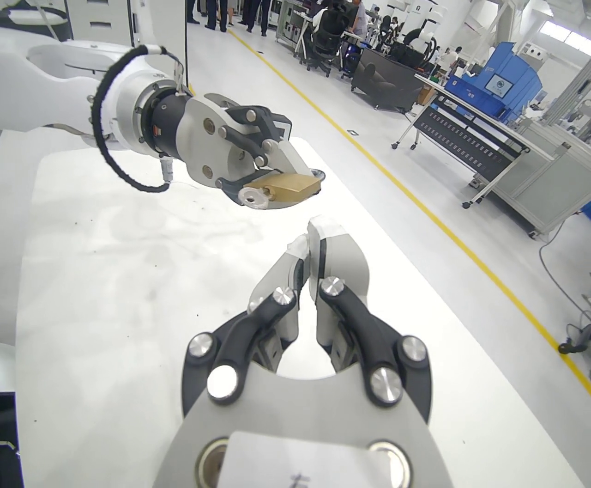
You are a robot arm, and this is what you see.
Which is closer to where the photo was taken from, the white table @ (138,300) or the padlock @ (288,186)? The padlock.
Please report the distance between the lens and the spot at pixel (466,405). Report lengths in centimetres. About 29.2 centimetres.
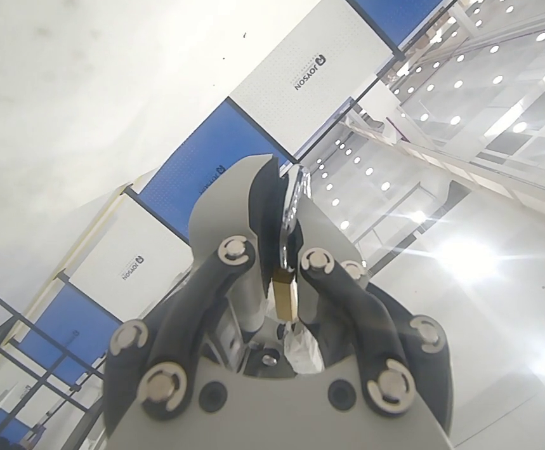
Which is closer to where the photo was taken from, the spot at pixel (86,269) or the spot at pixel (484,219)? The spot at pixel (86,269).
Please report the distance between the lens and the spot at pixel (205,179). Report lengths in centimetres. About 331.1 centimetres.
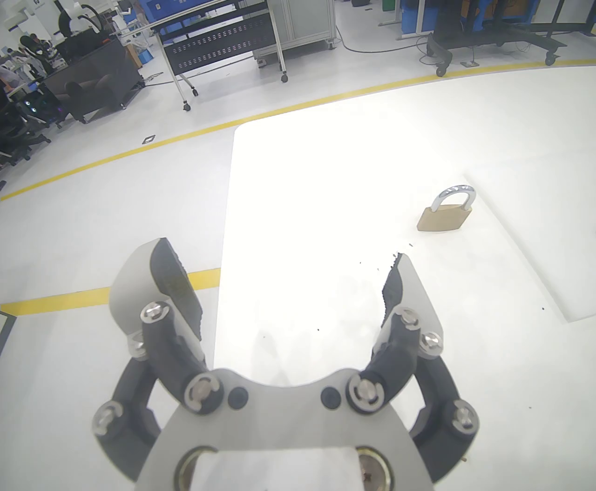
Which is closer to where the photo was taken from, the spot at pixel (448,171) or the small brass-coloured padlock @ (445,215)? The small brass-coloured padlock @ (445,215).
Please report the distance between the lens and the spot at pixel (439,142). Report lengths in centimetres. About 32.1 centimetres.
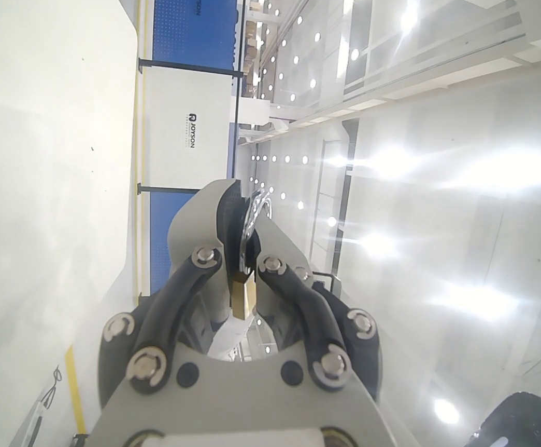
Which is closer to where the photo was taken from, the spot at pixel (418,108) or the spot at pixel (147,49)? The spot at pixel (147,49).
Please report the distance between the lens and the spot at pixel (466,147). Report lengths in centimetres. About 391.0 centimetres.
